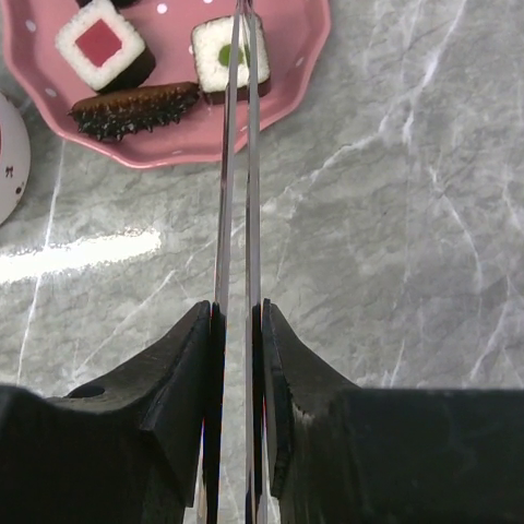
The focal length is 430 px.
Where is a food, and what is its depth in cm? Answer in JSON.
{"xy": [104, 47], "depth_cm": 23.9}
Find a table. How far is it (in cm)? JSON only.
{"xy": [439, 217], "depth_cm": 27.0}
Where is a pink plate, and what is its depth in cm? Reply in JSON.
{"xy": [166, 146], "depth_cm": 26.3}
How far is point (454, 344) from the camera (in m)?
0.268
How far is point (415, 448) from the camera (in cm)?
3.1
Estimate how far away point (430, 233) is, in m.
0.270
